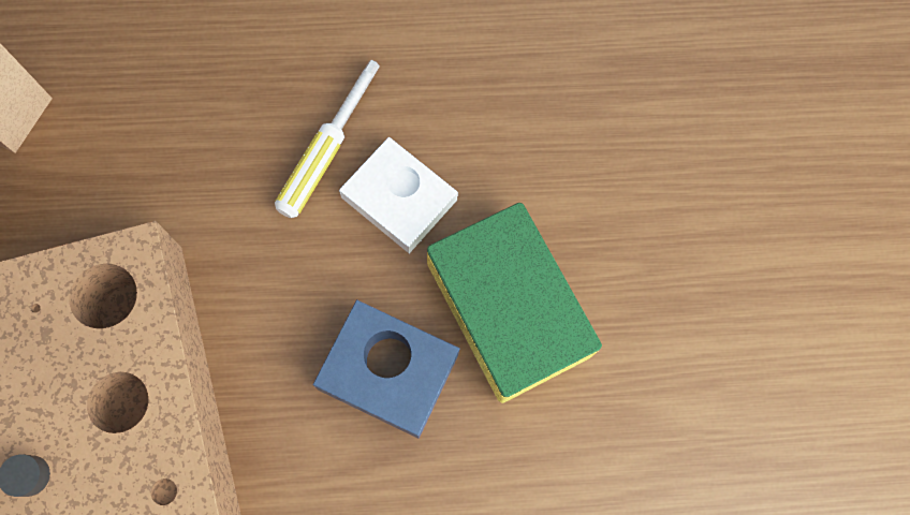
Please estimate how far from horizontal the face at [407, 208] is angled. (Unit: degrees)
0

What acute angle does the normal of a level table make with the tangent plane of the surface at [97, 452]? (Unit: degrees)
90

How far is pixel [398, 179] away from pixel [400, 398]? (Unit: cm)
16

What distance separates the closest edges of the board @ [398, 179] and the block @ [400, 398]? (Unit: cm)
5

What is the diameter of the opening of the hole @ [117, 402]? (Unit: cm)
4

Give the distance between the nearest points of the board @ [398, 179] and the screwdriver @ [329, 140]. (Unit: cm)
2

